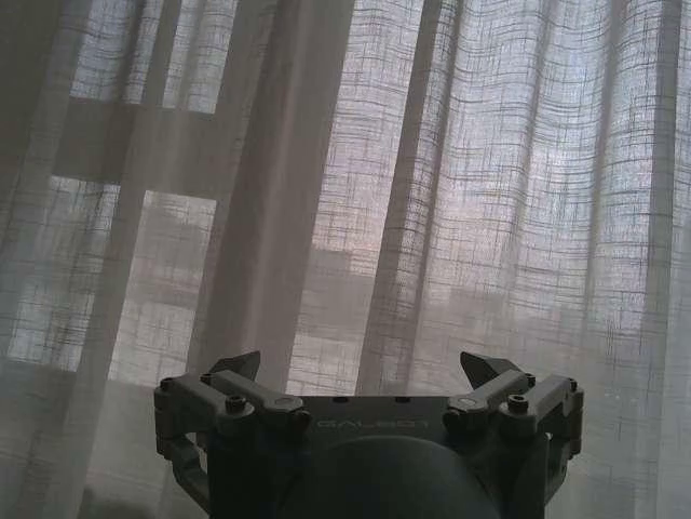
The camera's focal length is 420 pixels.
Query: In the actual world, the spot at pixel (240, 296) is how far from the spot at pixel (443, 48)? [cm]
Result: I get 34.7 cm.
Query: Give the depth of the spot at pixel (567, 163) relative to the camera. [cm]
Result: Looks like 46.9 cm.
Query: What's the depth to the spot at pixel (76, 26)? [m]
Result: Approximately 0.487 m.
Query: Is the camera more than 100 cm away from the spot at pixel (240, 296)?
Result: no
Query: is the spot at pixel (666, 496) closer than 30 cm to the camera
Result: no
